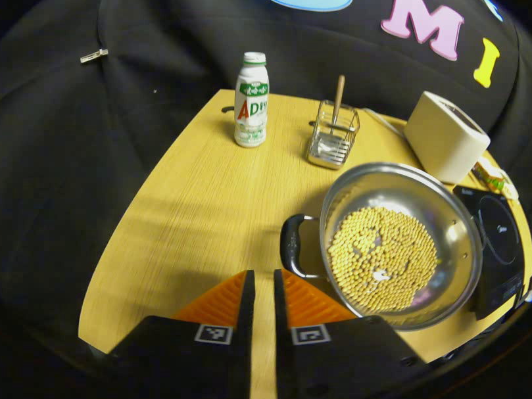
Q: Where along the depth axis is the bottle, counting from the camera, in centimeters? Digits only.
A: 30
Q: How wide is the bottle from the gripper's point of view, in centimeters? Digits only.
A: 5
